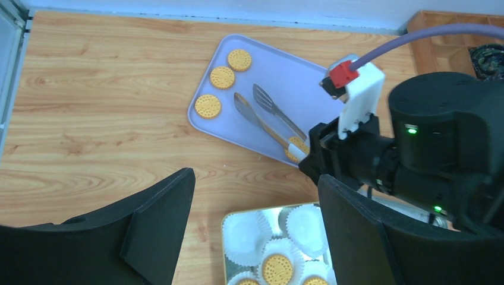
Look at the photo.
Question: What distance is the cookie located at <238, 56> from the camera at?
(A) 1.196 m
(B) 1.826 m
(C) 0.512 m
(D) 0.783 m
Answer: (C) 0.512 m

Question: What is the distance between the camera and the lilac tray?
(A) 1.116 m
(B) 0.524 m
(C) 0.765 m
Answer: (B) 0.524 m

Question: Quick check: width of the cookie located at <238, 56>?
(A) 0.047 m
(B) 0.025 m
Answer: (A) 0.047 m

